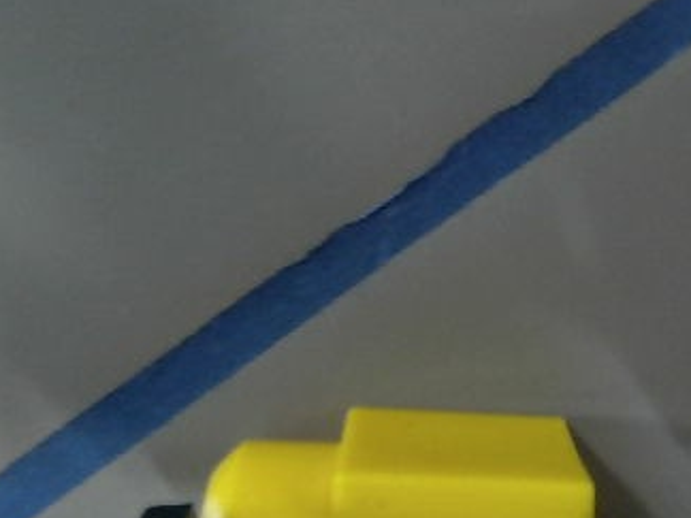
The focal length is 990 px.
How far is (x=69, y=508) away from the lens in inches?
6.48

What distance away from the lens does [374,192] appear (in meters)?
0.154

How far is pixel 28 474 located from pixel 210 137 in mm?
61

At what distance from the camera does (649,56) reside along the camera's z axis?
0.148m

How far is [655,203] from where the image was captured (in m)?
0.152

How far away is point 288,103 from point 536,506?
0.069m

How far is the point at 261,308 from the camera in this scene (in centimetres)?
15.8

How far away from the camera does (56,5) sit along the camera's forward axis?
15.0 cm

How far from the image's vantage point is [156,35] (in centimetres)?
15.1

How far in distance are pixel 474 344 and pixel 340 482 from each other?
3.6 centimetres

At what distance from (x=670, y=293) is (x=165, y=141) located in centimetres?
8.3

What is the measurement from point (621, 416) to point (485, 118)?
5.3 centimetres

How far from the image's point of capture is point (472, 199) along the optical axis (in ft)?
0.504

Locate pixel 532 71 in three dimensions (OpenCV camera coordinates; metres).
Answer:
(0.029, -0.029, 0.150)

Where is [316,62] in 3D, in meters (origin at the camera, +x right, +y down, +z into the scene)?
(-0.004, -0.030, 0.151)

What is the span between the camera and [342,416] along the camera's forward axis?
0.160 m

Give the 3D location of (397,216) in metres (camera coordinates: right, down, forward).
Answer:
(0.008, -0.007, 0.154)

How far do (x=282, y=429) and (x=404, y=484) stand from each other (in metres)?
0.033
